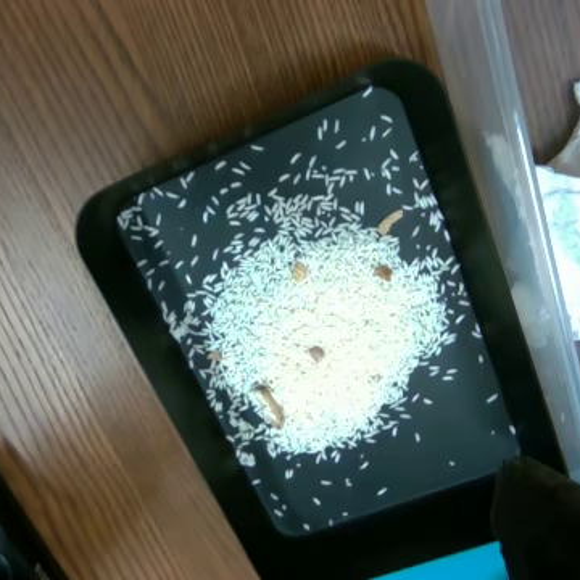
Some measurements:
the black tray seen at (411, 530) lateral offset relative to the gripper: Right: 0.11 m.
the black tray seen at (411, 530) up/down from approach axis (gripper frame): Down: 0.21 m.
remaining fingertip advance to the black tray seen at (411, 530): 0.16 m.
